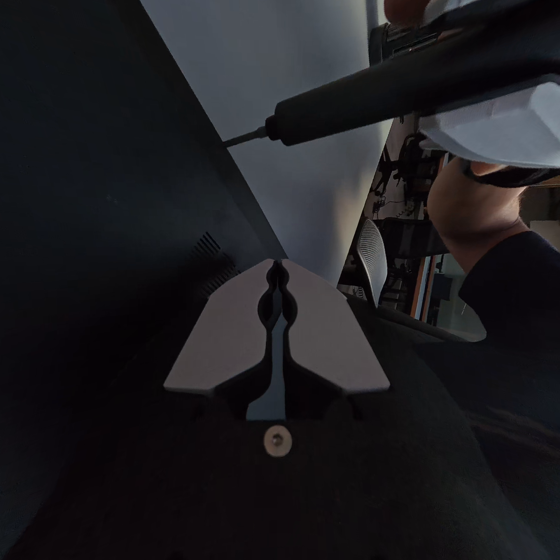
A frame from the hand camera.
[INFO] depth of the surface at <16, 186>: 0.069m
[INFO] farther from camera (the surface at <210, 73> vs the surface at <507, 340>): The surface at <507, 340>
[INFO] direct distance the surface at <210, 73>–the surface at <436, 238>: 2.149m
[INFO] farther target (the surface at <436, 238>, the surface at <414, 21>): The surface at <436, 238>
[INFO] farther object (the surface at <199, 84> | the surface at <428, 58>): The surface at <199, 84>
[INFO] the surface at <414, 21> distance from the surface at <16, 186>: 0.141m
